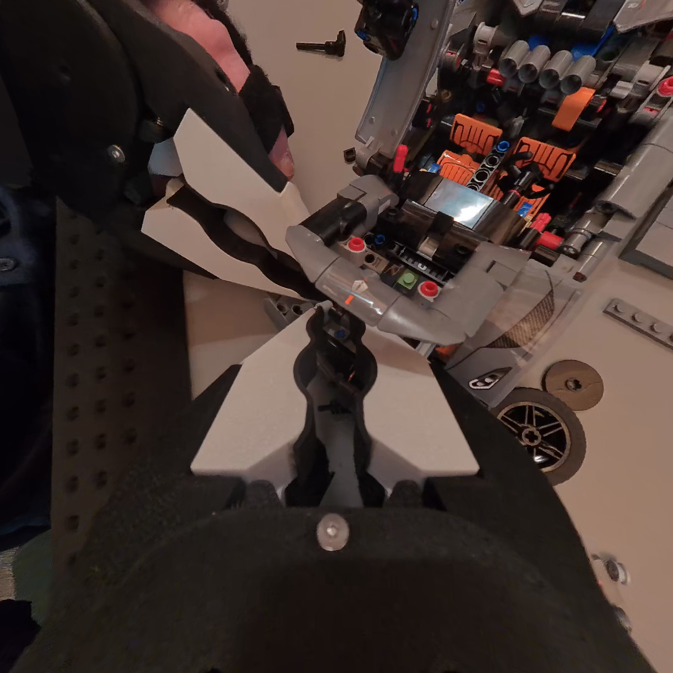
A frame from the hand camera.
**Question:** Does the camera see the spot at (425, 96) at a greater distance than the spot at (128, 405)? Return a boolean.
**Answer:** False

**Question:** What's the spatial distance between the spot at (128, 405) and the spot at (503, 84)? Give it in centimeters.
**Answer:** ~25.5 centimeters

**Question:** Measure the spot at (633, 151) to the spot at (274, 170), straight line. Give it in centimeters.
**Answer:** ~13.8 centimeters

**Question:** the depth at the spot at (503, 84)? Give it in centimeters.
**Answer:** ~12.0 centimeters

**Question:** How distant is the spot at (19, 548) from the spot at (558, 357)? Give it in centimeters.
**Answer:** ~54.6 centimeters

**Question:** Between the spot at (558, 357) and the spot at (19, 548), which is further from where the shot was taken?
**Answer:** The spot at (19, 548)

